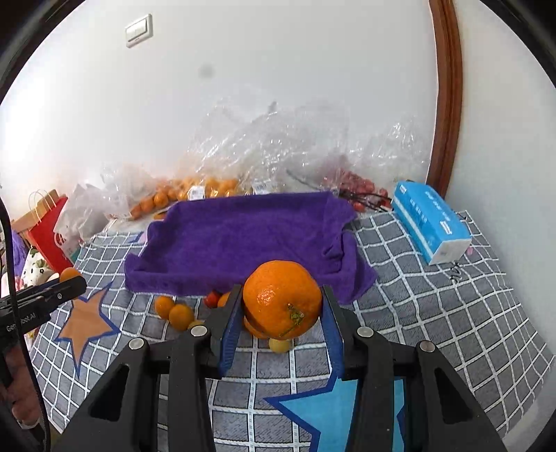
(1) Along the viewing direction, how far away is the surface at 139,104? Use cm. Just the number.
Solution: 40.0
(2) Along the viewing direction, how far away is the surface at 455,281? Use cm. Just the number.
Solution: 24.0
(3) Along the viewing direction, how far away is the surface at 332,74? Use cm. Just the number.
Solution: 38.0
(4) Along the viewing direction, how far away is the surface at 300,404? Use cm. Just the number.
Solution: 16.2
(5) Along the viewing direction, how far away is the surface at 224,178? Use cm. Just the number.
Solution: 47.6
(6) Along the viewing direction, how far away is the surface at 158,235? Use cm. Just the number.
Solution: 34.5
